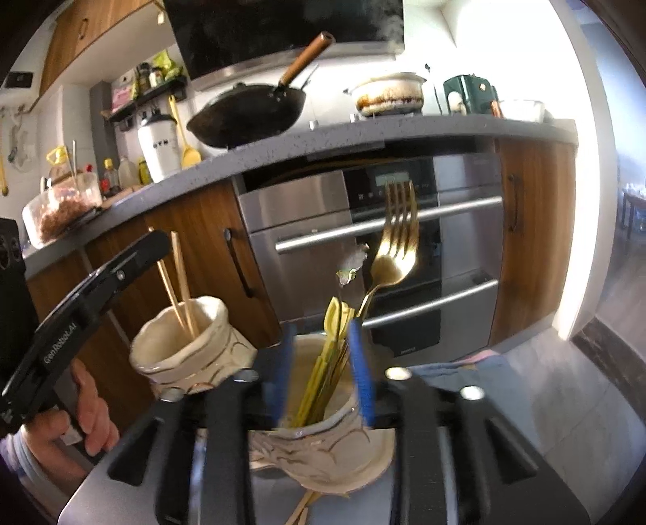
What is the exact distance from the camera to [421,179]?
454 millimetres

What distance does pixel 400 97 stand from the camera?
1.834ft

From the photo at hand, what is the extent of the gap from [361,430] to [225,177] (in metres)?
0.418

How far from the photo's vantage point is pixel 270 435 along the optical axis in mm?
107

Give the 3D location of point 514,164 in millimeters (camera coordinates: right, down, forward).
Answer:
(481, -258, 448)

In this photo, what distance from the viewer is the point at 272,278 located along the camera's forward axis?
503 mm

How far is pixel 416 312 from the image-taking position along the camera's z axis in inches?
20.84

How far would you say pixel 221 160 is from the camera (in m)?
0.380

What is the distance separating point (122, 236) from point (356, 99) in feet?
2.448

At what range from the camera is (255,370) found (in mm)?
84

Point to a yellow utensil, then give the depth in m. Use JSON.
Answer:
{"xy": [333, 323], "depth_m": 0.154}

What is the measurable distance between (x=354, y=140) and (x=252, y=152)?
0.176 metres

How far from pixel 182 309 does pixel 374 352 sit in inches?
6.32

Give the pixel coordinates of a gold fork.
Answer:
(394, 246)

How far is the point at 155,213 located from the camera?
1.385 ft

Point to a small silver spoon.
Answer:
[351,264]

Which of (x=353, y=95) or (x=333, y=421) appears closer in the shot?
(x=333, y=421)

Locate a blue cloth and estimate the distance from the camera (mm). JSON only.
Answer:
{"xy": [464, 371], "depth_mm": 219}

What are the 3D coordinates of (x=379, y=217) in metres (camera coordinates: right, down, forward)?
(0.111, -0.098, 0.478)

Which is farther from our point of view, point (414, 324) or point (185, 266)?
point (414, 324)

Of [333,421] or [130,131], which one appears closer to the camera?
[333,421]

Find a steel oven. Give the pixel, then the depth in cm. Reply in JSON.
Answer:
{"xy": [363, 226], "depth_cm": 43.9}
